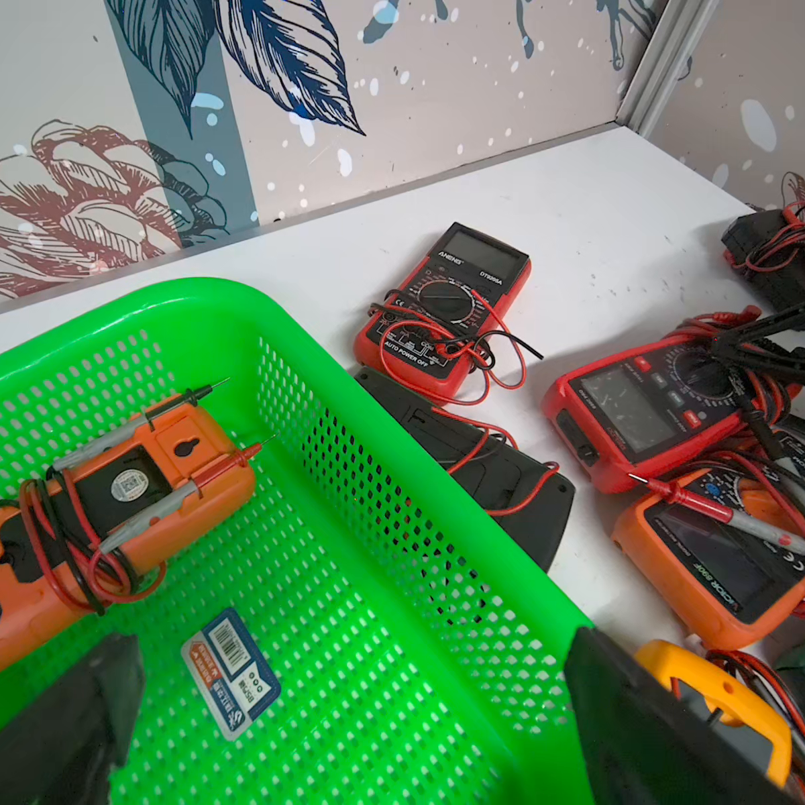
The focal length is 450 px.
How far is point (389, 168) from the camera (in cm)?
55.2
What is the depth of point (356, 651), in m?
0.259
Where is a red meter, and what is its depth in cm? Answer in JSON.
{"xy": [642, 409], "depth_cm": 30.8}
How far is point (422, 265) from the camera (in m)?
0.401
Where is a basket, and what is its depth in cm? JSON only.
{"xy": [410, 624], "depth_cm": 26.5}
